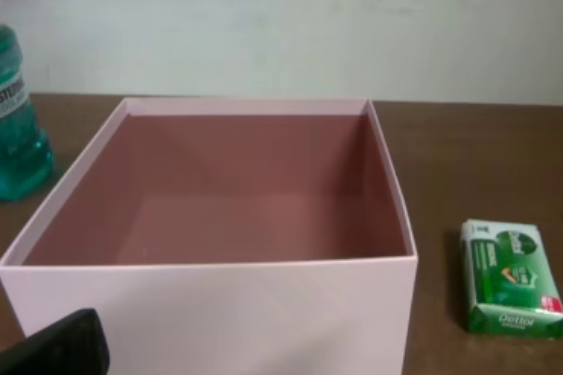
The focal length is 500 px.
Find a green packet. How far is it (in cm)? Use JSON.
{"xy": [515, 296], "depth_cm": 30.3}
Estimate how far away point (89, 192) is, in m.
0.309
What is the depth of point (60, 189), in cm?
28.1
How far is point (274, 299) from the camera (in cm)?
23.7
